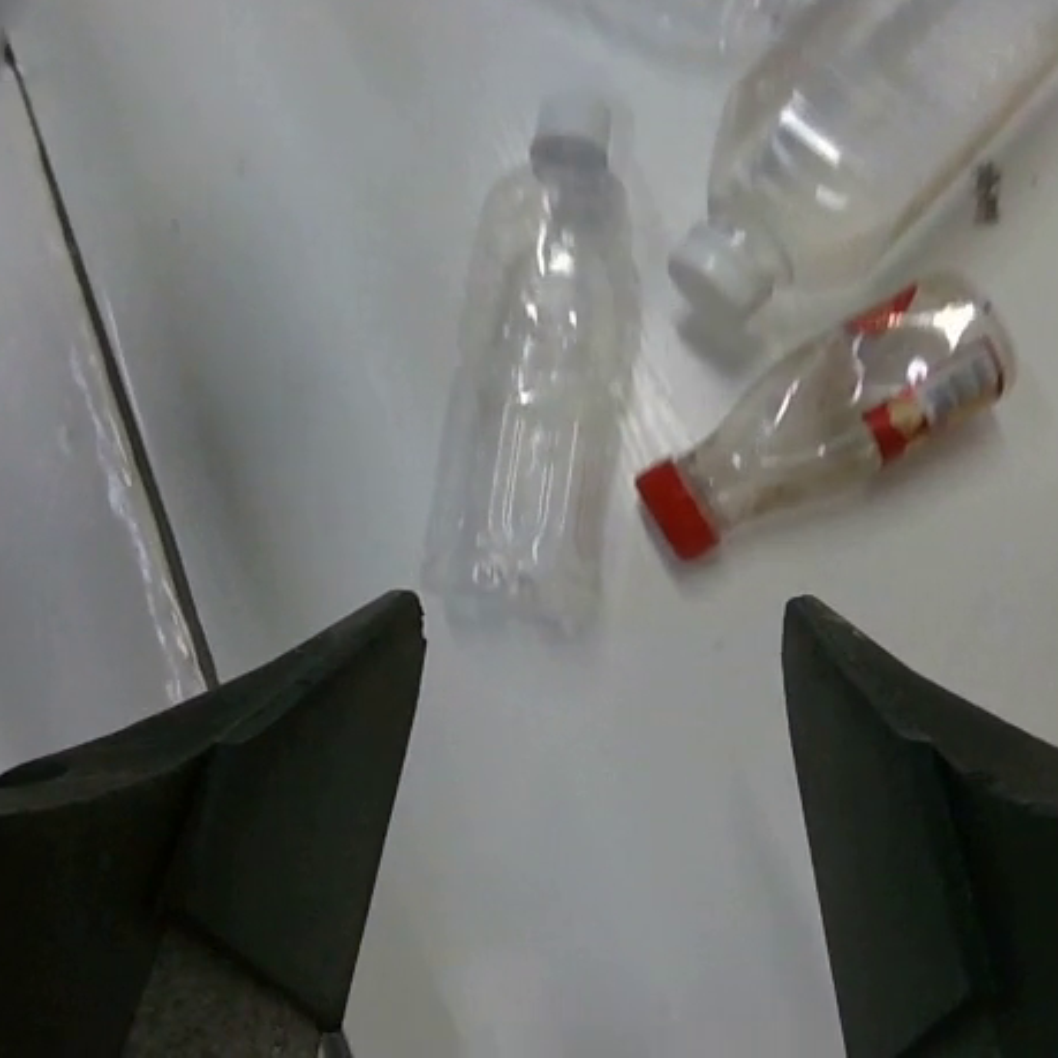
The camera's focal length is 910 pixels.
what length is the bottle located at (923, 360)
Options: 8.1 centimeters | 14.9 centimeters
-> 14.9 centimeters
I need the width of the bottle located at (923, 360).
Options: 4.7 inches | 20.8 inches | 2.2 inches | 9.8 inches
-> 2.2 inches
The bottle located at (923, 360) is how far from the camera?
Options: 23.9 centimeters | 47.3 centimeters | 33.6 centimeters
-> 33.6 centimeters
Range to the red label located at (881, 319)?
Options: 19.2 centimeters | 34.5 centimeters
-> 34.5 centimeters
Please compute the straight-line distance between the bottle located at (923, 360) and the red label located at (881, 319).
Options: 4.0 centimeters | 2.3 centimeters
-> 2.3 centimeters
